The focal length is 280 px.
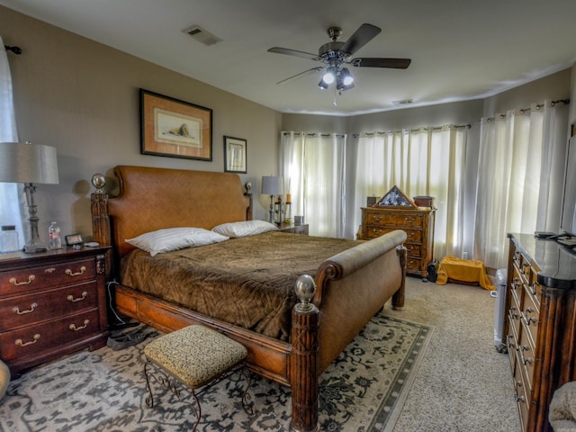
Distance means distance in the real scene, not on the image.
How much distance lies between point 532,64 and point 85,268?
489 centimetres

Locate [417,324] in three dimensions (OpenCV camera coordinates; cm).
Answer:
(129, 108, 284)

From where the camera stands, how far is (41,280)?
2.08 m

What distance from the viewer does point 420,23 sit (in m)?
2.37

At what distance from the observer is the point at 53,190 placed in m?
2.50

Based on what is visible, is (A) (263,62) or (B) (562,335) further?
(A) (263,62)

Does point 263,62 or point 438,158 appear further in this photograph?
point 438,158

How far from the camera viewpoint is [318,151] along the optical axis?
17.4ft

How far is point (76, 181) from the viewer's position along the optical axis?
2.65m

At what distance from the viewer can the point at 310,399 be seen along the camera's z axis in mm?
1503

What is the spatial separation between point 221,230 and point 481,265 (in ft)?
11.9

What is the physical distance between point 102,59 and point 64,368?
9.02 ft

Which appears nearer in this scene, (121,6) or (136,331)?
(121,6)

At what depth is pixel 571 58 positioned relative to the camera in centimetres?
300

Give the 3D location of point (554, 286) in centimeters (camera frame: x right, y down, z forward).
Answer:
(107, 28, 114)

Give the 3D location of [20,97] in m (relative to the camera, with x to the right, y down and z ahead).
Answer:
(-2.15, -0.95, 2.29)

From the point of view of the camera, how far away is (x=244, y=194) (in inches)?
174

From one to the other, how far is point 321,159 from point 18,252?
436 cm

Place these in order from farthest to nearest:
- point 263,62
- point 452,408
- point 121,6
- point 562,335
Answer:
point 263,62, point 121,6, point 452,408, point 562,335

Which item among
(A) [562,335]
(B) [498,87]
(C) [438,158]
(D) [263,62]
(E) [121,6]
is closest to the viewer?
(A) [562,335]

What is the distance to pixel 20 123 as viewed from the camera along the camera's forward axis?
90.4 inches

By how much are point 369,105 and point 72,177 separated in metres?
4.23

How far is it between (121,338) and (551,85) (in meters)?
5.38
